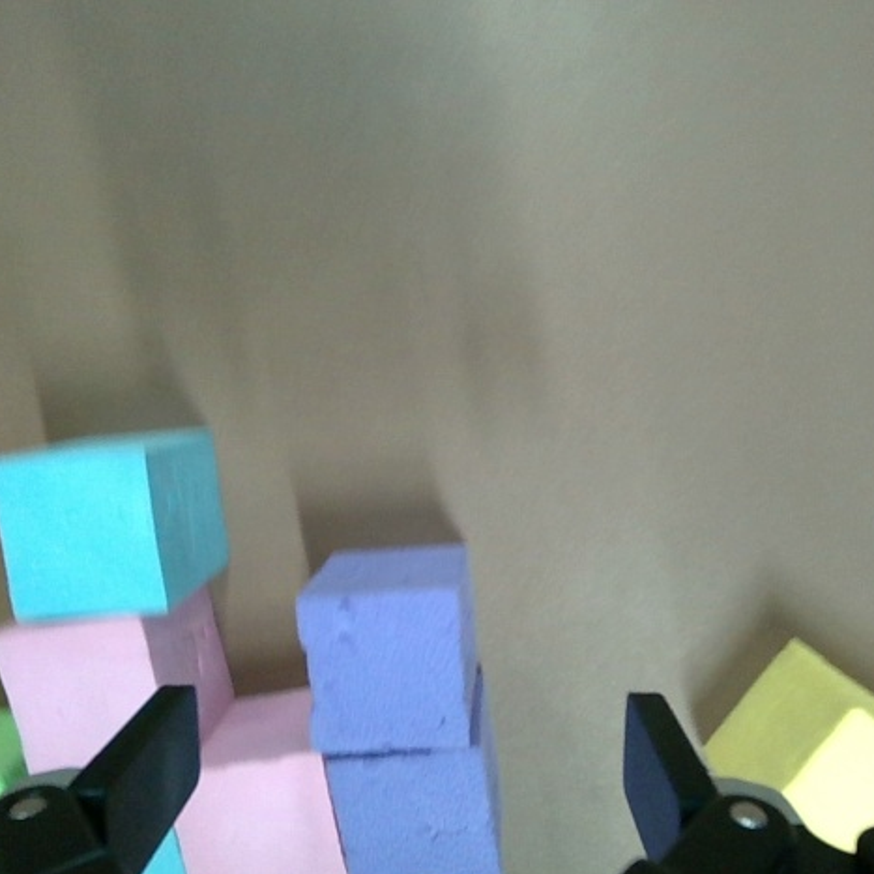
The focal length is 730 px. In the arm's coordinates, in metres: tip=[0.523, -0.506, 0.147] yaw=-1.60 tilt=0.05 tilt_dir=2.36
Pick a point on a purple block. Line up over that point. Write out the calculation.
Purple block: at (384, 614)
Going straight down, the gripper lands at: (437, 604)
Error right in the picture ≈ -0.019 m
Error up in the picture ≈ -0.004 m
Picture right, in the arm's axes = (cos(yaw), sin(yaw)) = (cos(-1.60), sin(-1.60)) = (-0.029, -1.000)
Picture up, in the arm's axes = (-sin(yaw), cos(yaw)) = (1.000, -0.029)
Move = error right × picture right + error up × picture up = -0.019 × (-0.029, -1.000) + (-0.004) × (1.000, -0.029) = (-0.003, 0.019) m
Goal = tip + move = (0.523, -0.506) + (-0.003, 0.019) = (0.520, -0.487) m
Distance to move = √((-0.003)² + 0.019²) = 0.019 m
Lined up already (within 0.02 m)? 0.019 < 0.02, so yes
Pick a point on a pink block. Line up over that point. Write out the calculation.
Pink block: at (75, 680)
Going straight down, the gripper lands at: (437, 604)
Error right in the picture ≈ -0.135 m
Error up in the picture ≈ -0.031 m
Picture right, in the arm's axes = (cos(yaw), sin(yaw)) = (cos(-1.60), sin(-1.60)) = (-0.029, -1.000)
Picture up, in the arm's axes = (-sin(yaw), cos(yaw)) = (1.000, -0.029)
Move = error right × picture right + error up × picture up = -0.135 × (-0.029, -1.000) + (-0.031) × (1.000, -0.029) = (-0.027, 0.136) m
Goal = tip + move = (0.523, -0.506) + (-0.027, 0.136) = (0.496, -0.370) m
Distance to move = √((-0.027)² + 0.136²) = 0.139 m
Lined up already (within 0.02 m)? 0.139 ≥ 0.02, so no
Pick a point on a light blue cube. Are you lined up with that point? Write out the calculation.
Light blue cube: at (109, 523)
Going straight down, the gripper lands at: (437, 604)
Error right in the picture ≈ -0.116 m
Error up in the picture ≈ 0.029 m
Picture right, in the arm's axes = (cos(yaw), sin(yaw)) = (cos(-1.60), sin(-1.60)) = (-0.029, -1.000)
Picture up, in the arm's axes = (-sin(yaw), cos(yaw)) = (1.000, -0.029)
Move = error right × picture right + error up × picture up = -0.116 × (-0.029, -1.000) + 0.029 × (1.000, -0.029) = (0.032, 0.115) m
Goal = tip + move = (0.523, -0.506) + (0.032, 0.115) = (0.555, -0.391) m
Distance to move = √(0.032² + 0.115²) = 0.119 m
Lined up (within 0.02 m)? 0.119 ≥ 0.02, so no
